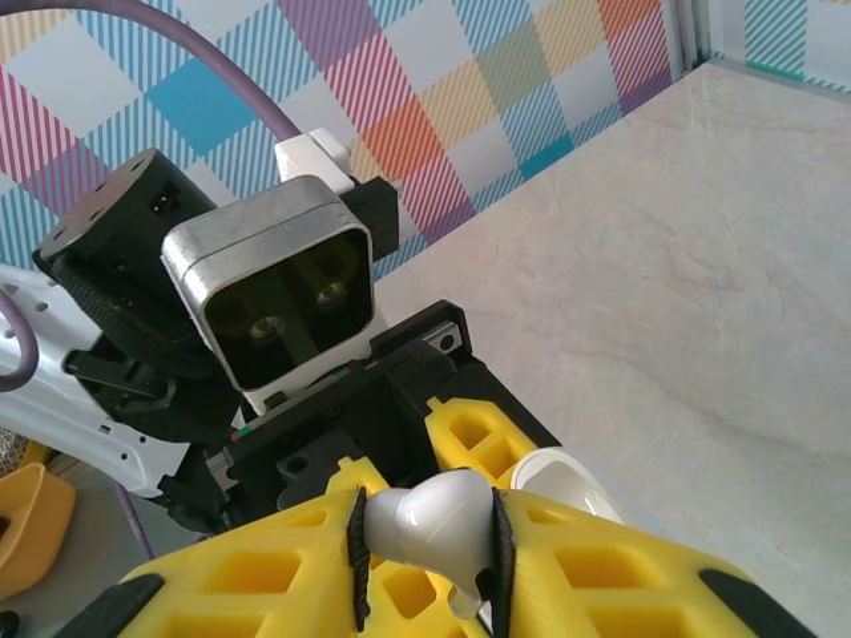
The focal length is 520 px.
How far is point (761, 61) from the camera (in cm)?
65.8
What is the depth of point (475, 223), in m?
0.710
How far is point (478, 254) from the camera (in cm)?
66.8
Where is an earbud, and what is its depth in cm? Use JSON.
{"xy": [432, 525], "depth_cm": 7.9}
